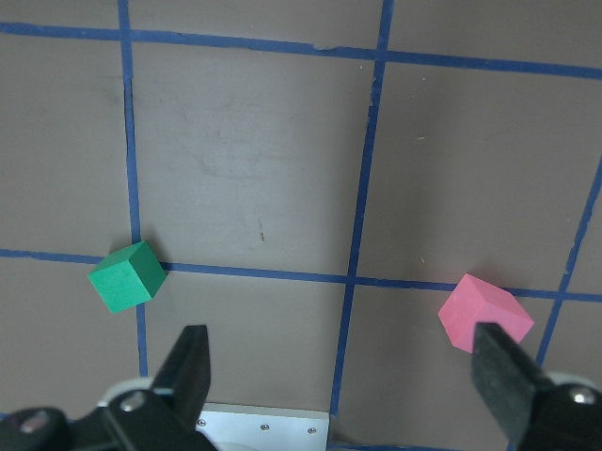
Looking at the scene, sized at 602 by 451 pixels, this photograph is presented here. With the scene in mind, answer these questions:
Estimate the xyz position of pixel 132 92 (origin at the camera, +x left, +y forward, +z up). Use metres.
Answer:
(0.168, 0.420, 0.126)

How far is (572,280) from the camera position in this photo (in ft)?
1.598

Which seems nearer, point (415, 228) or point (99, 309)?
point (415, 228)

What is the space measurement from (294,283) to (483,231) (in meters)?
0.211

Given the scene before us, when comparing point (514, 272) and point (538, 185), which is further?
point (514, 272)

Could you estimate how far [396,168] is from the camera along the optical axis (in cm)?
44.4

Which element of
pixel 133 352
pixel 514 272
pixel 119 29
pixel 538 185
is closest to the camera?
pixel 119 29

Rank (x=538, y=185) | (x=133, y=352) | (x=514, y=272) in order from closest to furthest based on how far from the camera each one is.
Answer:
(x=538, y=185) < (x=514, y=272) < (x=133, y=352)

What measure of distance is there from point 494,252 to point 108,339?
17.71 inches

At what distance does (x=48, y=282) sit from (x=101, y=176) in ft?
0.477

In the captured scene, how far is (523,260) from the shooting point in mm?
479

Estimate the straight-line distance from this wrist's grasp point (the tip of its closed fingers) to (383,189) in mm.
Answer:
309

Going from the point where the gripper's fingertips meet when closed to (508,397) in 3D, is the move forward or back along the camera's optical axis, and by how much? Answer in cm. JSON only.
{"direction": "back", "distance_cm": 4.1}

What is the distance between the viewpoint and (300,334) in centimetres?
51.2

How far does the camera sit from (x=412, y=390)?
0.539 meters

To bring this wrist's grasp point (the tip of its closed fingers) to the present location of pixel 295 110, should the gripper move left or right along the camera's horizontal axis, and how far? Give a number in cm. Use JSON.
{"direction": "left", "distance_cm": 2.4}

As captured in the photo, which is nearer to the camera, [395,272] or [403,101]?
[403,101]

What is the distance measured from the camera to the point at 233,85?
0.417 metres

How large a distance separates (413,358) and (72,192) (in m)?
0.422

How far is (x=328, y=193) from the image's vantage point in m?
0.453

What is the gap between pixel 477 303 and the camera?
0.440 meters

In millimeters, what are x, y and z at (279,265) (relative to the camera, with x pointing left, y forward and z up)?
(31, 482, -45)

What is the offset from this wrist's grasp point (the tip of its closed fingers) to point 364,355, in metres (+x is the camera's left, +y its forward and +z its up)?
(-0.055, 0.363, -0.118)

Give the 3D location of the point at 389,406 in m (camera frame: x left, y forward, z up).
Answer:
(-0.101, 0.548, -0.228)

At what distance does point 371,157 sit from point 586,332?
0.332m

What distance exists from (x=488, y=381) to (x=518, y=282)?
1.311 feet

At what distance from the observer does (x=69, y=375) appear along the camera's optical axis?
53.4cm
